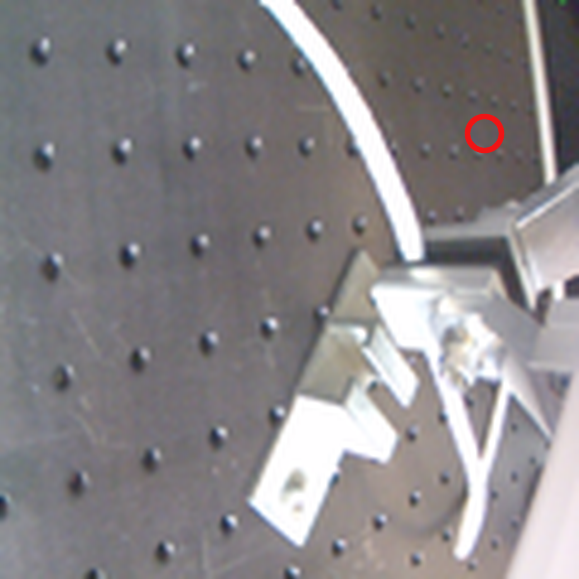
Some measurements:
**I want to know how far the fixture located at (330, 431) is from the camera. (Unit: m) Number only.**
0.191

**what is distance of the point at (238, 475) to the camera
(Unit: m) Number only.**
0.176

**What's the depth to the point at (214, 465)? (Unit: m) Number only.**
0.171

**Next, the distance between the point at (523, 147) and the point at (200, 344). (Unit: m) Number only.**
0.246

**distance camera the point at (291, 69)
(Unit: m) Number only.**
0.193

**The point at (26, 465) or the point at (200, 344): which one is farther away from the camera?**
point at (200, 344)

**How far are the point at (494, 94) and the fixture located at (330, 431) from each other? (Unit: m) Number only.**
0.195

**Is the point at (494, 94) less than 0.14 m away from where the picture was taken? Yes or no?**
No.

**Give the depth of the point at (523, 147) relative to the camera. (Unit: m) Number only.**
0.307

